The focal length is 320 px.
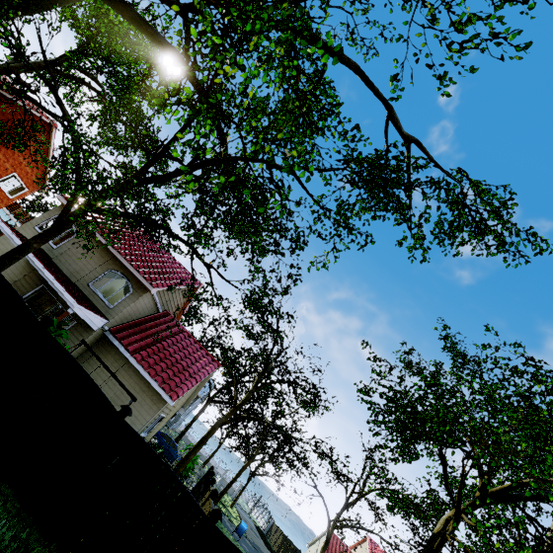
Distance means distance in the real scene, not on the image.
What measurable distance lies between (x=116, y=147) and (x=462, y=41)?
42.4ft

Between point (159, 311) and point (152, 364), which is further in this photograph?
point (159, 311)

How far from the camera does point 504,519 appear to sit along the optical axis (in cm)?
672

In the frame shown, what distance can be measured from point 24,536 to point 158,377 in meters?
10.8

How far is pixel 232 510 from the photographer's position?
39825mm

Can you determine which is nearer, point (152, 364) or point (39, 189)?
point (152, 364)

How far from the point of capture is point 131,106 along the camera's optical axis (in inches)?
451

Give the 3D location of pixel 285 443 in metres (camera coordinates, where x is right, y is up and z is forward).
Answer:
(0.79, -14.60, 28.32)

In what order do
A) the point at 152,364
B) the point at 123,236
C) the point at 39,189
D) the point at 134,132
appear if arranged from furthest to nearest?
the point at 39,189
the point at 123,236
the point at 152,364
the point at 134,132

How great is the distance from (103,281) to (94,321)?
4.57 metres

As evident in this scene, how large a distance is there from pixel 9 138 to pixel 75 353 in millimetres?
15019

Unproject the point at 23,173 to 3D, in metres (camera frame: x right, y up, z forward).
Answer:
(-19.66, 8.03, 24.04)

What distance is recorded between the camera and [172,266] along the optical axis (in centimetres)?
2123

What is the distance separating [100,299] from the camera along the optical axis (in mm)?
16903

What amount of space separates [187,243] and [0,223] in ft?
31.6

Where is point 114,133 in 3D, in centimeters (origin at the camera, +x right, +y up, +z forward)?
(-681, 599, 1293)

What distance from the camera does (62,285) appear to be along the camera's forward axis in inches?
539

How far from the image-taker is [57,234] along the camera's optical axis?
34.9 feet

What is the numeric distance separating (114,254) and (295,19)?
48.4 ft

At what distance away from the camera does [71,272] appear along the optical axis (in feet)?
56.6

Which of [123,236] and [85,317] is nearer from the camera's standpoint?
[85,317]

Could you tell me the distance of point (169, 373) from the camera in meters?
17.1

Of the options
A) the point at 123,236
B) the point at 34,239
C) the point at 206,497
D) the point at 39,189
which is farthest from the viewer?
the point at 39,189
